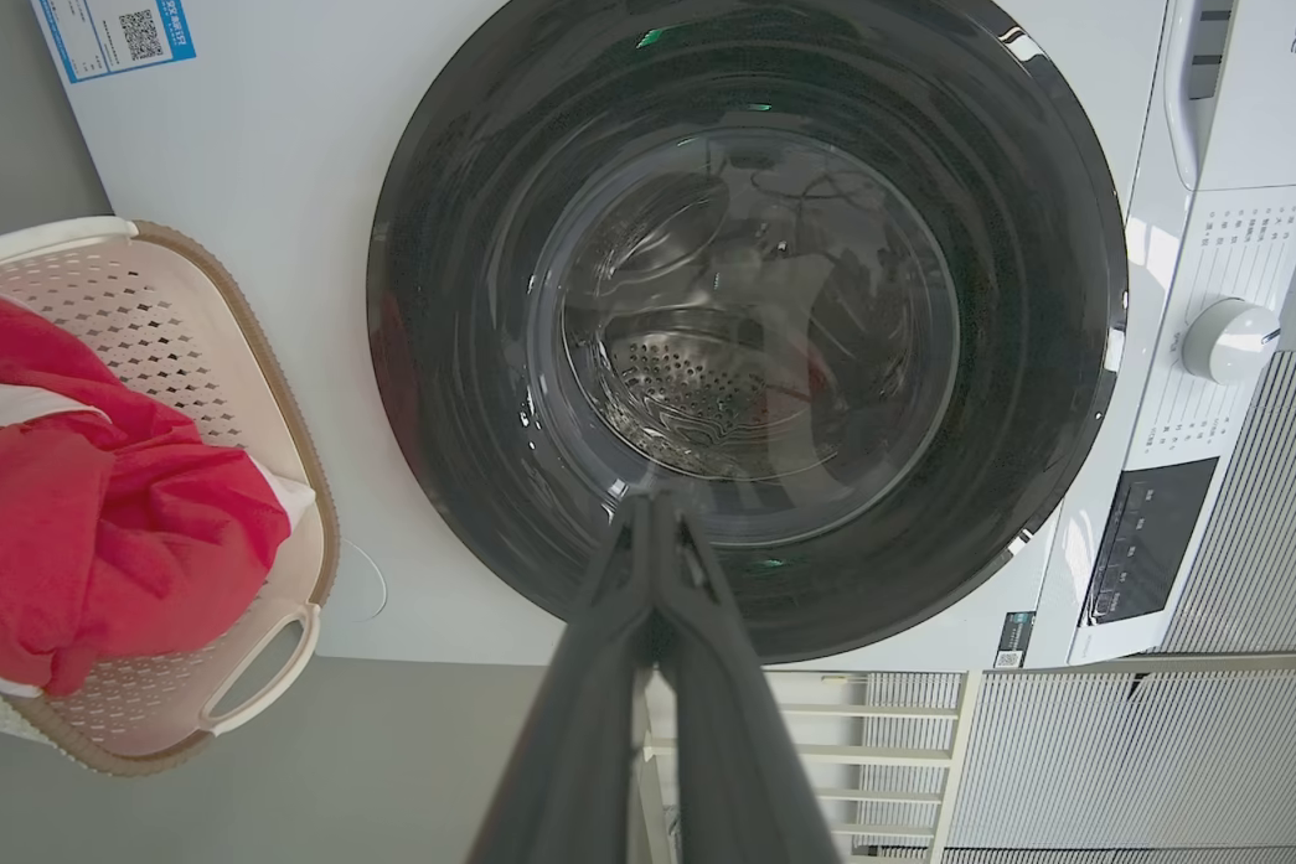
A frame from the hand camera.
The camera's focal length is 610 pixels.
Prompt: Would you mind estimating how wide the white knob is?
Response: 4.8 cm.

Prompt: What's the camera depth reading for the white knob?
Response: 35.0 cm.

